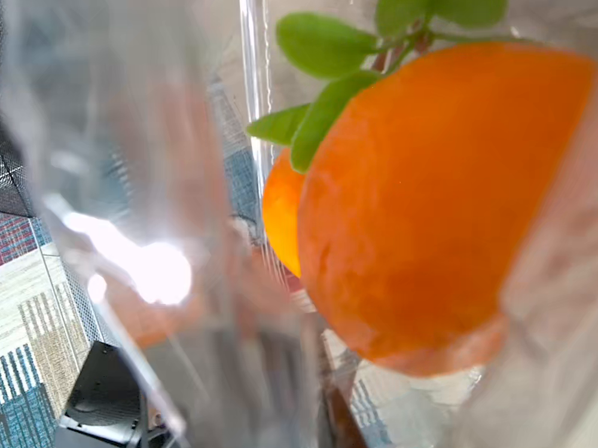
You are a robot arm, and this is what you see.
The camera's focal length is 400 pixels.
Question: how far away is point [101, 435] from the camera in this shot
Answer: I'd say 32.1 centimeters.

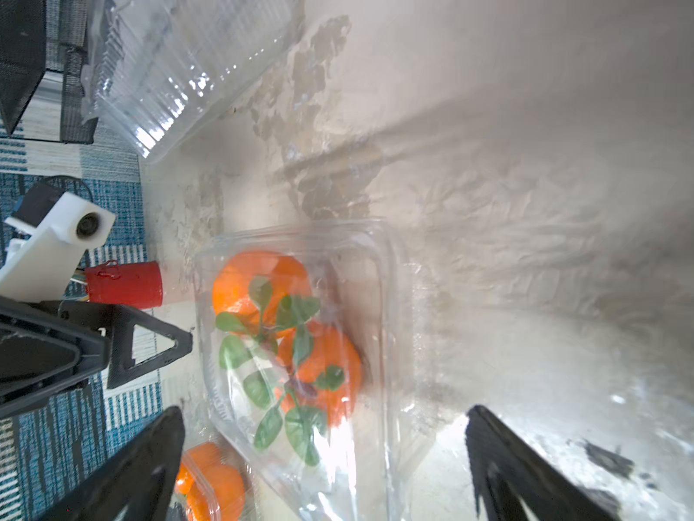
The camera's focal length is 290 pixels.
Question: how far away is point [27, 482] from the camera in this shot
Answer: I'd say 53.6 centimeters.

